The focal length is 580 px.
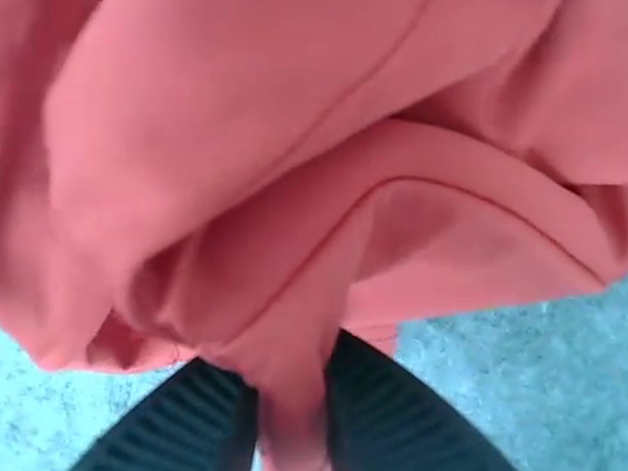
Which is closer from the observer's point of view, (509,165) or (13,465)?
(509,165)

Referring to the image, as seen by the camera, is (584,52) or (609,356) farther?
(609,356)

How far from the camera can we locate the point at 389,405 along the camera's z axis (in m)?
0.101

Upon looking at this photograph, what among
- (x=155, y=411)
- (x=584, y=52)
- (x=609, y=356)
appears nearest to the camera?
(x=155, y=411)

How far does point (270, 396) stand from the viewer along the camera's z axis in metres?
0.114

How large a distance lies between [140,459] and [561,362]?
14.5 cm

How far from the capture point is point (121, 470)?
0.280 ft

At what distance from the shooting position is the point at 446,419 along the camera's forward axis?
0.312ft

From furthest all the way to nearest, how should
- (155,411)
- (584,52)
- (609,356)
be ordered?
(609,356) → (584,52) → (155,411)

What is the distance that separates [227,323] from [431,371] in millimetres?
106

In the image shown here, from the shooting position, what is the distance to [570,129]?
0.427 ft

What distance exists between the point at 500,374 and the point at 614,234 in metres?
0.068

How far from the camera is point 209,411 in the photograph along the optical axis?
100 millimetres

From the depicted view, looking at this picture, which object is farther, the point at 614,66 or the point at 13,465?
the point at 13,465

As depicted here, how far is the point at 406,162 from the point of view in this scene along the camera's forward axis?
118 millimetres

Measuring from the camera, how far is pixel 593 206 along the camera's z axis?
139 millimetres

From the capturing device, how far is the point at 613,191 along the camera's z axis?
0.453 ft

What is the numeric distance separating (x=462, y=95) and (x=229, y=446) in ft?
0.281

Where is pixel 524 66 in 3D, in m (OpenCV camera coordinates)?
(0.046, -0.037, 0.127)

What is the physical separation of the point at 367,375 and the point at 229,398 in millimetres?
26

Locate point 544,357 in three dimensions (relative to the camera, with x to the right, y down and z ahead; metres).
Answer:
(0.074, 0.039, 0.187)

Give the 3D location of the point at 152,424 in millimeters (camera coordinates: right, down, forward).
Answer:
(-26, 30, 95)
